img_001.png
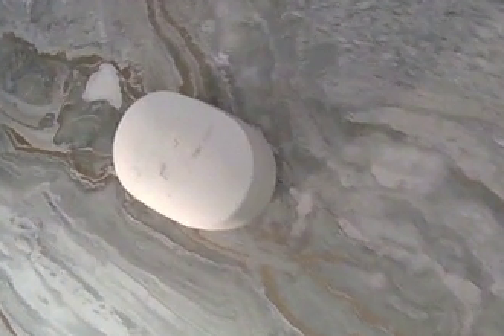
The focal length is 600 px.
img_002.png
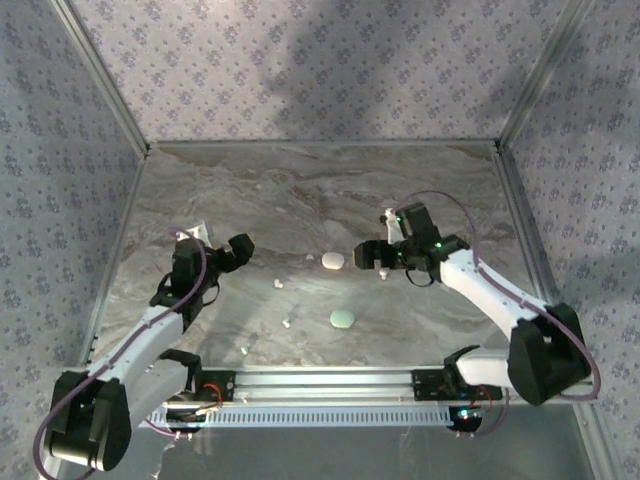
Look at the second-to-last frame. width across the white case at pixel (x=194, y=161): 4.1 centimetres.
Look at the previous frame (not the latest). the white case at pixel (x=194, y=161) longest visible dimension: 6.0 centimetres.
